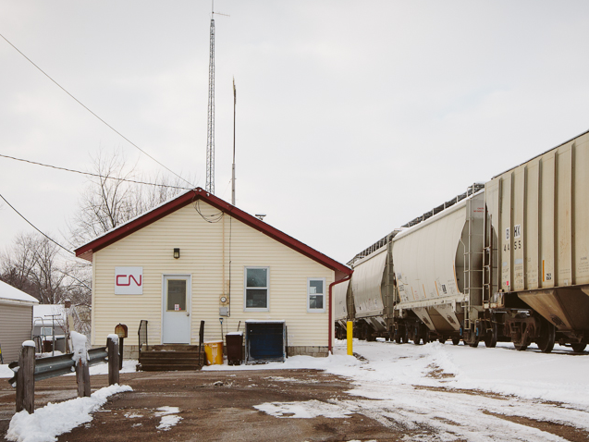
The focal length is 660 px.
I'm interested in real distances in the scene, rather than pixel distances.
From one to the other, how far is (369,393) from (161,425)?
4.34 meters

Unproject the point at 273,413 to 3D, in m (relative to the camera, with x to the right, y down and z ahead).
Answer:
(-0.27, 2.49, 8.55)

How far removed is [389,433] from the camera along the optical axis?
6937 mm

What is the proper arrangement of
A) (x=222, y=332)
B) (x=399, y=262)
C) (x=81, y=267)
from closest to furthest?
(x=222, y=332) < (x=399, y=262) < (x=81, y=267)

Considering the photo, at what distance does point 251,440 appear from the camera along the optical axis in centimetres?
668

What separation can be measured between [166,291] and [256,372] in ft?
16.6

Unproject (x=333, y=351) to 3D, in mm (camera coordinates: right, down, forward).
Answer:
(1301, 4364, 21969)

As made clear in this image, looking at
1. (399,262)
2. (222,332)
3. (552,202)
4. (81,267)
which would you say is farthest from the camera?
(81,267)

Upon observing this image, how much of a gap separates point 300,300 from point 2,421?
492 inches

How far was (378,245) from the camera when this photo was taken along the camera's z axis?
103ft

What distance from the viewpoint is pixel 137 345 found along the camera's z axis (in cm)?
2001

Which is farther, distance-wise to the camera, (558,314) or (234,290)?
(234,290)

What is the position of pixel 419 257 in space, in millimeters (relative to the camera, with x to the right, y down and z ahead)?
(4502, 1322, 23588)

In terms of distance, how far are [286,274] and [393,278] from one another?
8.92 metres

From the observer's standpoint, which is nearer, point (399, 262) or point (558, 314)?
point (558, 314)

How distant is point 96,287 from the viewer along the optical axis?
791 inches

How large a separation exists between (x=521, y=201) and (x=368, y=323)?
1849 centimetres

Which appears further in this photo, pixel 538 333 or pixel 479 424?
pixel 538 333

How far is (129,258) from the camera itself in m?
20.3

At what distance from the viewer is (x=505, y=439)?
20.9 feet

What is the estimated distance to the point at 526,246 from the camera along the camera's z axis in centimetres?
1600

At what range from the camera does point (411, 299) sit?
25.0 m

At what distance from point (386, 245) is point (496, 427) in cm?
2219
